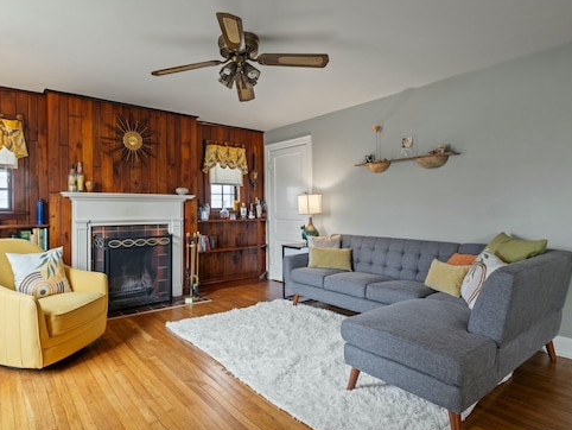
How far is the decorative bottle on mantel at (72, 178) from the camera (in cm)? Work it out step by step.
Edges: (71, 163), (72, 192)
Real size ≈ 32.5 cm
Size in pixels = √((72 - 71)² + (192 - 163)²) = 29 px
Focal length ≈ 350 px
Distance = focal length · real size / size in pixels = 350 · 32.5 / 29 = 392.2 cm
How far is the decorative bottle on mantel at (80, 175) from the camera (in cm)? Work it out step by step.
Edges: (79, 162), (81, 191)
Real size ≈ 34.7 cm
Size in pixels = √((81 - 79)² + (191 - 162)²) = 29 px
Distance = focal length · real size / size in pixels = 350 · 34.7 / 29 = 418.8 cm
